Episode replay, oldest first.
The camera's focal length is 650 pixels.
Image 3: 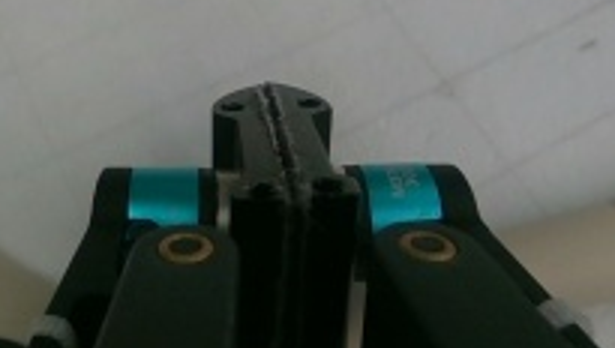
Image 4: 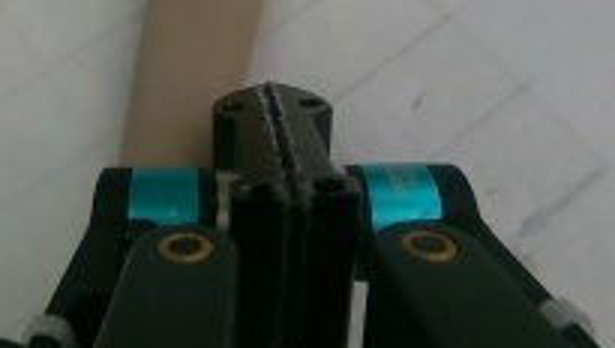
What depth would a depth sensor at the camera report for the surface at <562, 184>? Approximately 4.9 inches.
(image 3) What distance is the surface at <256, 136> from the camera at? Looks like 3.3 inches.
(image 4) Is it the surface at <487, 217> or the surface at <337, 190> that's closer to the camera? Pretty sure it's the surface at <337, 190>.
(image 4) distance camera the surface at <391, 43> About 5.2 inches.
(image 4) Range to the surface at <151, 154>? It's about 4.0 inches away.
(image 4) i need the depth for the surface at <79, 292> Approximately 2.7 inches.
